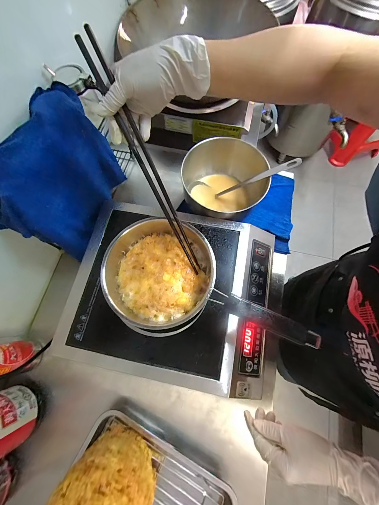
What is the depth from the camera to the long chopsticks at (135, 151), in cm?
32.0
